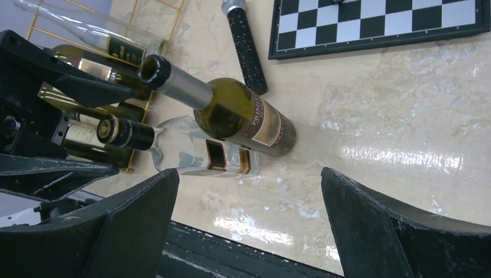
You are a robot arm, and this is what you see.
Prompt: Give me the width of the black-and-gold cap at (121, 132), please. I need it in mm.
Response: 27 millimeters.

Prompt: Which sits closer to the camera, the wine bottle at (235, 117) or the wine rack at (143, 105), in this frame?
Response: The wine bottle.

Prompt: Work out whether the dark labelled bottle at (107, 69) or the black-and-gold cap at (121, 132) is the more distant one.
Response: The dark labelled bottle.

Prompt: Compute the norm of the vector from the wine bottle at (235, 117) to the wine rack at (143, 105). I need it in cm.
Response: 40.8 centimeters.

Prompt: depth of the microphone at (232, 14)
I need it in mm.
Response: 505 millimeters.

